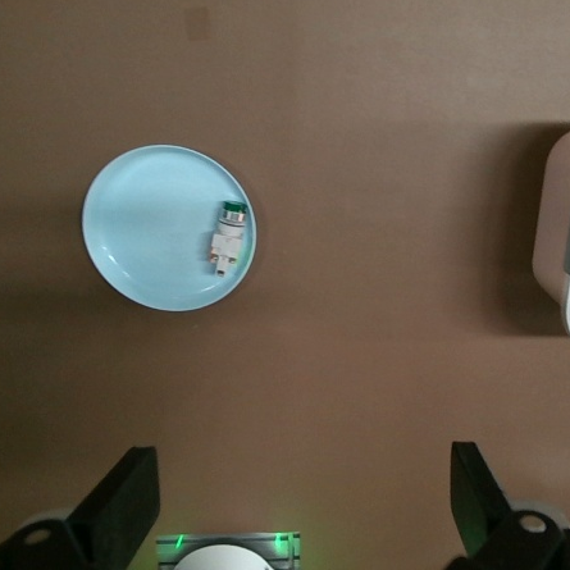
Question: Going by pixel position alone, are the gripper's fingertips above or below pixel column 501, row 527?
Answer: above

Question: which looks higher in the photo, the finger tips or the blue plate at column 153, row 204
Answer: the blue plate at column 153, row 204

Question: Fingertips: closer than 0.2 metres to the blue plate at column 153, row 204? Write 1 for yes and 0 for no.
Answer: 0

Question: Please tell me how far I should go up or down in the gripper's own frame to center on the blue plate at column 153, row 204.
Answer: up by 0.099 metres

